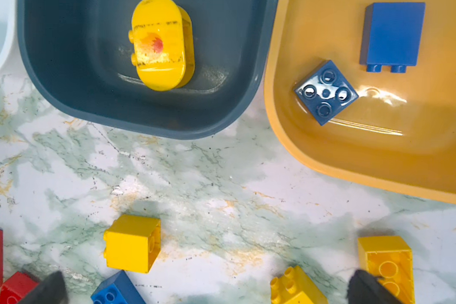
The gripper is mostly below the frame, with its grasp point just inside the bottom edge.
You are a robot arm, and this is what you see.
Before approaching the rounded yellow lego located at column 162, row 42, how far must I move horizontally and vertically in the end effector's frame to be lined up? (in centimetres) The gripper should go 3 cm to the left and 4 cm up.
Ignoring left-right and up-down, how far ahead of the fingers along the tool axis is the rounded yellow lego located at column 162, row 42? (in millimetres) The rounded yellow lego located at column 162, row 42: 149 mm.
